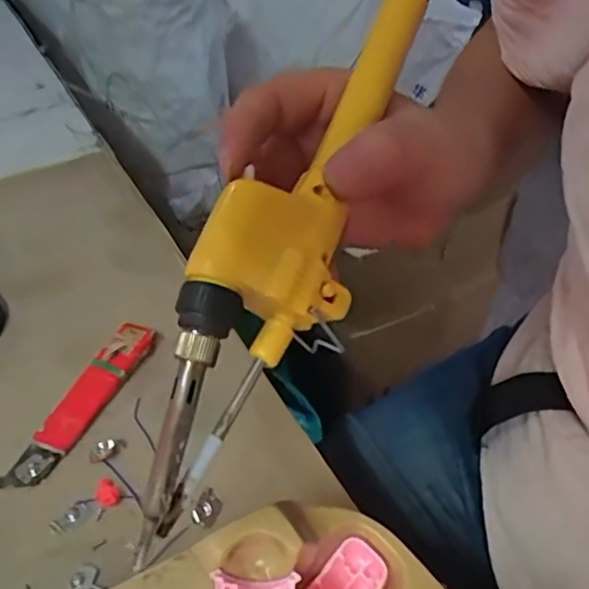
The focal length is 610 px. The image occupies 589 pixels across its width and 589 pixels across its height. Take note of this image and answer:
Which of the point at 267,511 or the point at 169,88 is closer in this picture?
the point at 267,511

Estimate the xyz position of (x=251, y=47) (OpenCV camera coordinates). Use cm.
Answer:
(-6.8, -39.1, 97.8)

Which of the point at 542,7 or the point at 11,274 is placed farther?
the point at 11,274

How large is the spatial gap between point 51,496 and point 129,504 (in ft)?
0.120

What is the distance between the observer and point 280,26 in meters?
0.993

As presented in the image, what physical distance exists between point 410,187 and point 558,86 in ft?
0.532

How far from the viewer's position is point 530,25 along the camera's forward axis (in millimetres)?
310

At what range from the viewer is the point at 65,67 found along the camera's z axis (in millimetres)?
697

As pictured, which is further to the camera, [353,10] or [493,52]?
[353,10]

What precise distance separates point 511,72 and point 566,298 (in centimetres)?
14.3

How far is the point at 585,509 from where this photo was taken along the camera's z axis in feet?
0.886

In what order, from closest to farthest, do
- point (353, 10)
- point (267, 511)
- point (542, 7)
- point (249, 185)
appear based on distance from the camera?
point (249, 185) < point (267, 511) < point (542, 7) < point (353, 10)

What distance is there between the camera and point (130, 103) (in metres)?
0.738

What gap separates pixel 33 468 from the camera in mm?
288

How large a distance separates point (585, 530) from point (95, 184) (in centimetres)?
37.8

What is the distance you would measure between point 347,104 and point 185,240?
2.116 feet

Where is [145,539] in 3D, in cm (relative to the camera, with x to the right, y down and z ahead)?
(-4.1, 6.8, 16.7)

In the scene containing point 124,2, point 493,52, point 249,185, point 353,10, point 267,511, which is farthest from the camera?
point 353,10

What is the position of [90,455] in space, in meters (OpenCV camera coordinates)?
(-0.098, 0.077, 0.292)

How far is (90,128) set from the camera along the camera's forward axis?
1.702 ft

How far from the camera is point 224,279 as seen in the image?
178 millimetres

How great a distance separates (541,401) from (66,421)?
0.240 meters

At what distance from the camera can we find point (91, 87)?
2.436 ft
